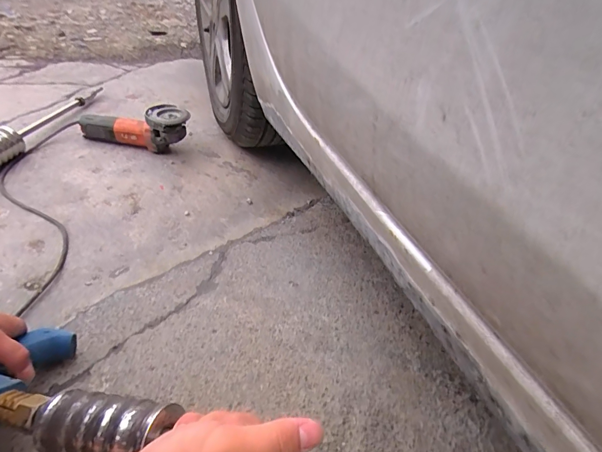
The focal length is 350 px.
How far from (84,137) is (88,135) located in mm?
18

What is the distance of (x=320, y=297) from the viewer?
1.831 ft

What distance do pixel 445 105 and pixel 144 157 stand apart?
853mm

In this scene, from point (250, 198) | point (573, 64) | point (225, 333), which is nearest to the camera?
point (573, 64)

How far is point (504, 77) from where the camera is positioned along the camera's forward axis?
0.415ft

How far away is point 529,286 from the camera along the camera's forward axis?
0.447ft

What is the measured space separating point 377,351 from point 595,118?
0.440 meters

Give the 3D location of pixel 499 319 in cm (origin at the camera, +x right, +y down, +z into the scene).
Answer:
(9.5, 4.5, 17.0)

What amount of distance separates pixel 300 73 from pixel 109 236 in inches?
19.38

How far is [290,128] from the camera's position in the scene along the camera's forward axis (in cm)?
45.2

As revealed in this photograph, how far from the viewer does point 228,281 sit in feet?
1.889

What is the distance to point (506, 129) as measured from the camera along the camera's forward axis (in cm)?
13.0

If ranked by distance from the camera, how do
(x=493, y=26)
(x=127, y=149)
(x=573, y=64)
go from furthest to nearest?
1. (x=127, y=149)
2. (x=493, y=26)
3. (x=573, y=64)

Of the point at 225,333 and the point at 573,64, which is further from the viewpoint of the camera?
the point at 225,333

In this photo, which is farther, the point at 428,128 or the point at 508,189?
the point at 428,128

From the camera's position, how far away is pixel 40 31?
1.482 m

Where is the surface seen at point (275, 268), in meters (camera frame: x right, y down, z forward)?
(-0.043, 0.073, 0.603)

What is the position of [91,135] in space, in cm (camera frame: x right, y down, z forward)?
(-51.8, -22.3, 87.6)

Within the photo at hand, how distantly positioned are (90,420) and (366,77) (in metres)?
0.302

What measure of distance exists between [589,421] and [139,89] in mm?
1322

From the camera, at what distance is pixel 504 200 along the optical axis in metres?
0.135

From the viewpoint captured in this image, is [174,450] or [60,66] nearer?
[174,450]

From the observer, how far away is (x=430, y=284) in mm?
228
